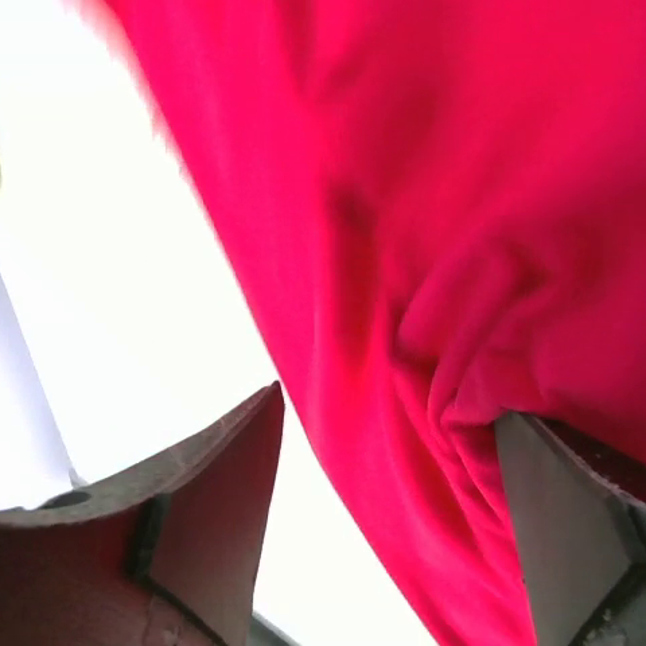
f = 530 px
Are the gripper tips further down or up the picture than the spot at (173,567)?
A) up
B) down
A
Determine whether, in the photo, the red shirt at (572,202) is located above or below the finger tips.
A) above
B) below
A
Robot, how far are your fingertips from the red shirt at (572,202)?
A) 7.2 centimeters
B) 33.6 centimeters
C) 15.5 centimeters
A
